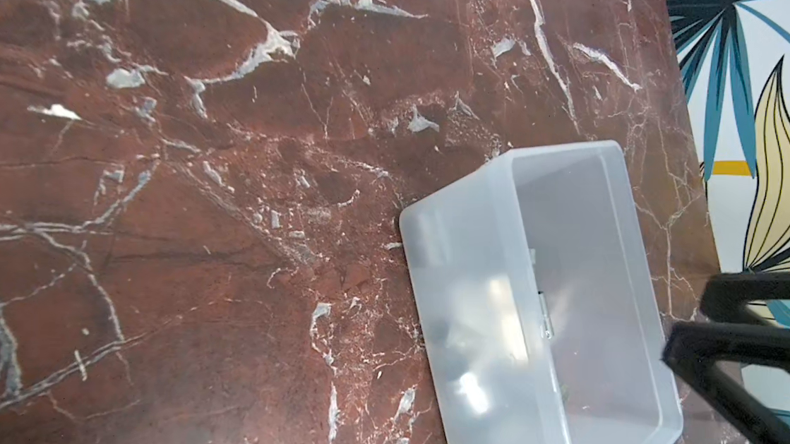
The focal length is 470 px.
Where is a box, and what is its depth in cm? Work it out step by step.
Position in the image: (587, 310)
Edge pixels: (430, 370), (660, 318)
Size in pixels = √((660 − 430)² + (370 − 318)²) = 236 px
Real size ≈ 12.5 cm
Distance = focal length × real size ÷ size in pixels = 470 × 12.5 ÷ 236 = 24.9 cm
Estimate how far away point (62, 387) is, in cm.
15.0
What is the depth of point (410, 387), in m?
0.236
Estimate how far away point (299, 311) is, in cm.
20.5
